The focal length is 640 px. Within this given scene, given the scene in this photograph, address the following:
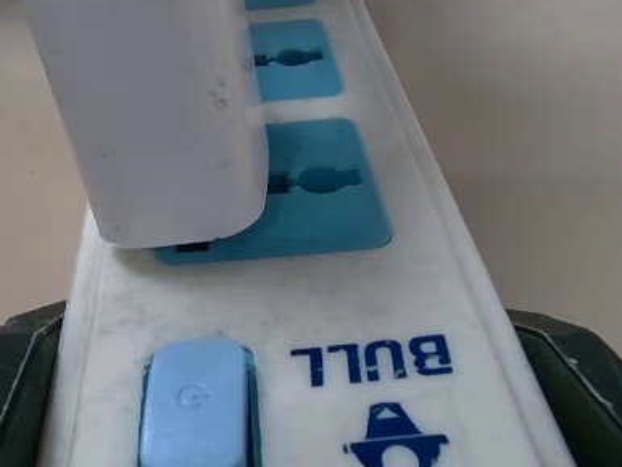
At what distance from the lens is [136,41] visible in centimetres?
6.6

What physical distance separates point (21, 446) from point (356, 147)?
0.064m

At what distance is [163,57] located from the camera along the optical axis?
0.067 m

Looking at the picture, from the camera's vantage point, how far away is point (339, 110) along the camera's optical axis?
109 millimetres

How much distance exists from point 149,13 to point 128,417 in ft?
0.141

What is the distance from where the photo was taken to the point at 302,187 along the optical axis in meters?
0.094

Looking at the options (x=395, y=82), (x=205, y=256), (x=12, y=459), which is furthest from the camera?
(x=395, y=82)

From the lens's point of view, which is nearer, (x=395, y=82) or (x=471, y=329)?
(x=471, y=329)

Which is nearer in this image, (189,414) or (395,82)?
(189,414)

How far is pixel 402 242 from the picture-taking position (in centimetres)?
8.5

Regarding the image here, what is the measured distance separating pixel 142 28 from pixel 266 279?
0.032m

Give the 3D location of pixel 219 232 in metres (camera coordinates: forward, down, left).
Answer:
(0.079, 0.000, 0.011)

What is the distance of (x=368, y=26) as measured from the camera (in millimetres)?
137

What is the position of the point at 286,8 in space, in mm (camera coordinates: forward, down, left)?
(141, -49, 6)

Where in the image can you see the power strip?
[331, 279]

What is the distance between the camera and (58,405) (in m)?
0.066

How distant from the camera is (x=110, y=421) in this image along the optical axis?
0.216ft

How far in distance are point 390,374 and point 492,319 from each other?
1.5 cm

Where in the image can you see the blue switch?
[194, 417]
